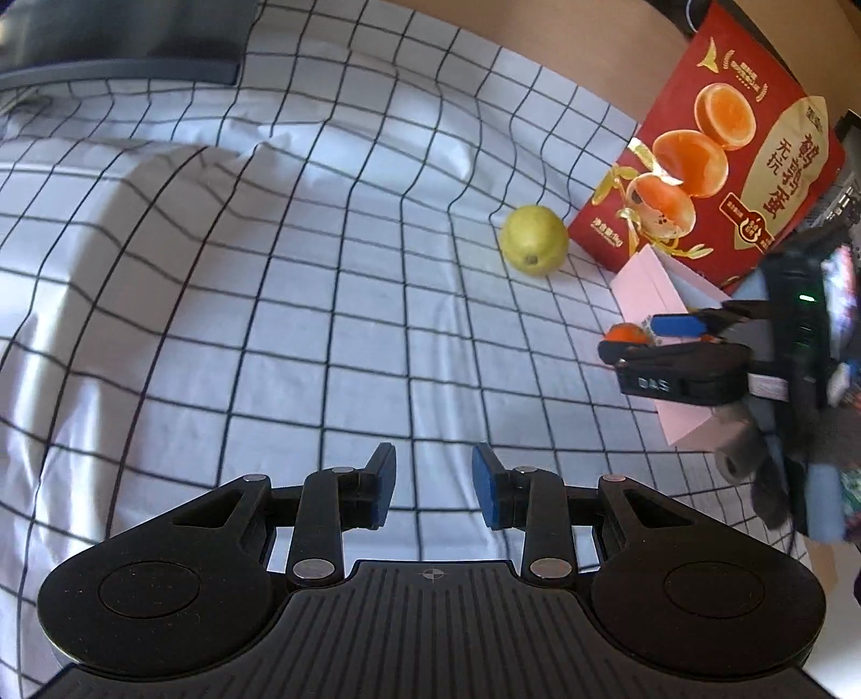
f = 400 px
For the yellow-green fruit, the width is 0.057 metres.
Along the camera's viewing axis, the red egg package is 0.289 metres out.
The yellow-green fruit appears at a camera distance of 0.305 metres.
